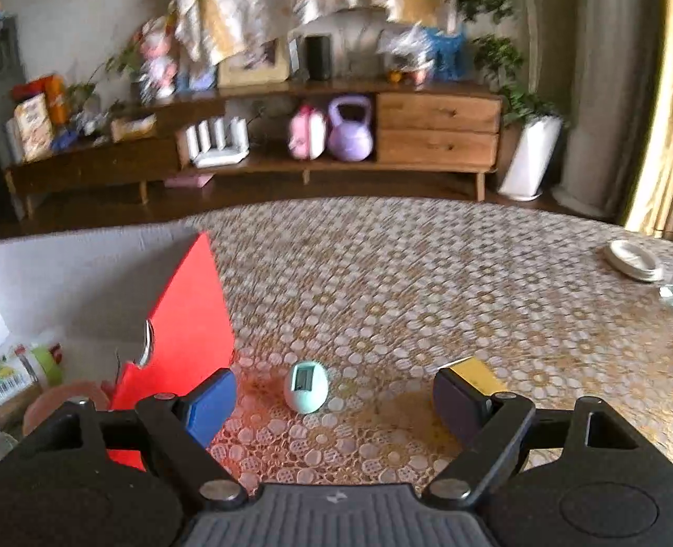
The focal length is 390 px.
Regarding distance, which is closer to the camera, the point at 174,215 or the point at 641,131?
the point at 641,131

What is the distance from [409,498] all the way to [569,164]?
188.4 cm

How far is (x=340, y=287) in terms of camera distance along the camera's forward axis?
0.369 meters

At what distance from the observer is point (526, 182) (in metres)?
1.562

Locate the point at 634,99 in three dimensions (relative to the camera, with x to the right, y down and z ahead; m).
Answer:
(1.194, -0.702, 1.114)

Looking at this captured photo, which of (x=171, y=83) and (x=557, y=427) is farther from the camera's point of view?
(x=171, y=83)

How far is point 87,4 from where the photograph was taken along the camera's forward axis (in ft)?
4.449

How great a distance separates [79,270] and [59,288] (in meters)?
0.036

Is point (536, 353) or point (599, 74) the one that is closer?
point (536, 353)

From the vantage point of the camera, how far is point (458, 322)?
0.324m

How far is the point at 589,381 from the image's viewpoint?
0.849 feet

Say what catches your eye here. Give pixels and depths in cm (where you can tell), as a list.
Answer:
- table (445, 288): 36.2 cm
- yellow box (473, 370)
- egg (307, 386): 25.3 cm
- red bin (183, 320): 21.3 cm
- jar (8, 388): 20.0 cm

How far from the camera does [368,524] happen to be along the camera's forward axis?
51mm

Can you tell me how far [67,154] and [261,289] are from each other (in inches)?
70.14

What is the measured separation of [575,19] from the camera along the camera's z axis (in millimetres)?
1209

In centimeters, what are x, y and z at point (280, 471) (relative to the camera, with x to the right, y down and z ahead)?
(-3.5, 12.1, 21.8)

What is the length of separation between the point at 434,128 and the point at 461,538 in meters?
1.559

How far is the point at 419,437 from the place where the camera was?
23.5 cm
